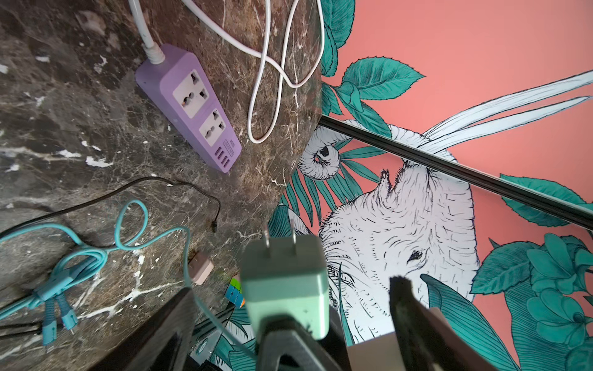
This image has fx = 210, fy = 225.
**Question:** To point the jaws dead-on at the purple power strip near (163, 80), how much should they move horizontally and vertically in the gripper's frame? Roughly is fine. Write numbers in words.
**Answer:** left by eleven centimetres, up by eight centimetres

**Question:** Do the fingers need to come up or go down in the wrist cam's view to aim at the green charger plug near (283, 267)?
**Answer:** up

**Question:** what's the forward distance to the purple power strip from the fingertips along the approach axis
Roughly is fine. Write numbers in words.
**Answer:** thirteen centimetres

